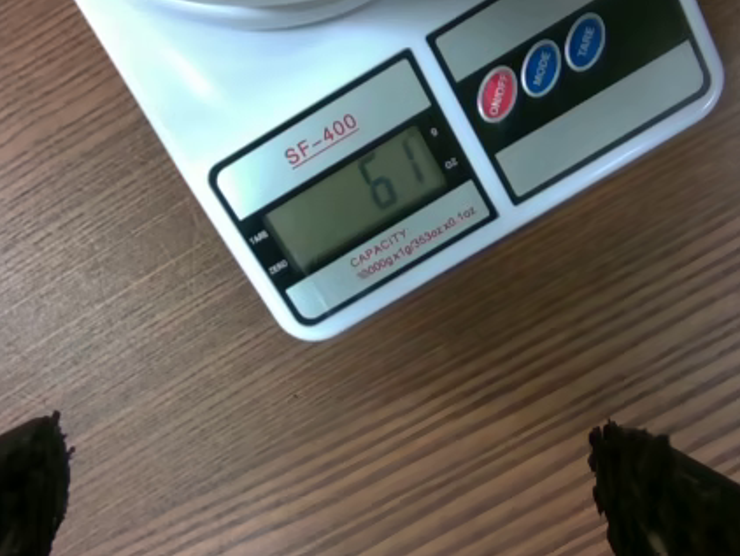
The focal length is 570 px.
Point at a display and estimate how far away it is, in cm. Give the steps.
Location: (384, 183)
Edges: (282, 244), (432, 157)
Apparent span = √((432 - 282)² + (244 - 157)²) = 173 px
Real span ≈ 5.0 cm
Distance = focal length × real span / apparent span = 570 × 5.0 / 173 = 16.5 cm
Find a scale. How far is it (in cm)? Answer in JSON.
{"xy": [381, 134], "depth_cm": 16.2}
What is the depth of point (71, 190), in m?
0.18
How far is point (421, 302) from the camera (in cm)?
18.7
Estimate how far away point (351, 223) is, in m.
0.17
